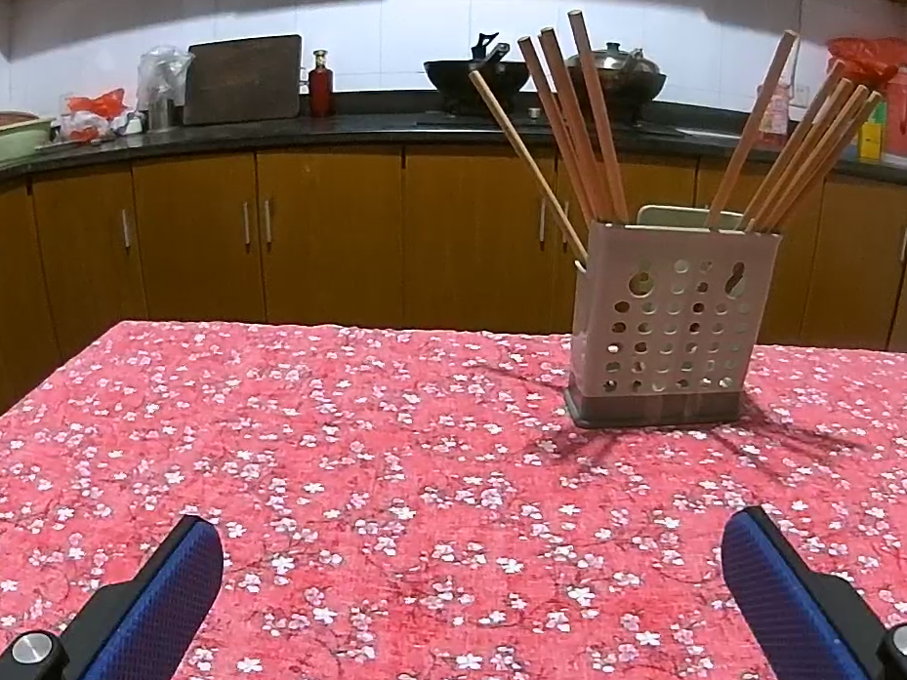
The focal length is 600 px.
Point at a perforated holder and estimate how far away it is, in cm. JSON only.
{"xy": [672, 294], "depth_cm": 37.3}
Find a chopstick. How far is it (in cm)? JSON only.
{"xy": [786, 42], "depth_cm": 25.8}
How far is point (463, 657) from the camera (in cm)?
23.1
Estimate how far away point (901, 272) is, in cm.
157.3
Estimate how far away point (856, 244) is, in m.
1.540
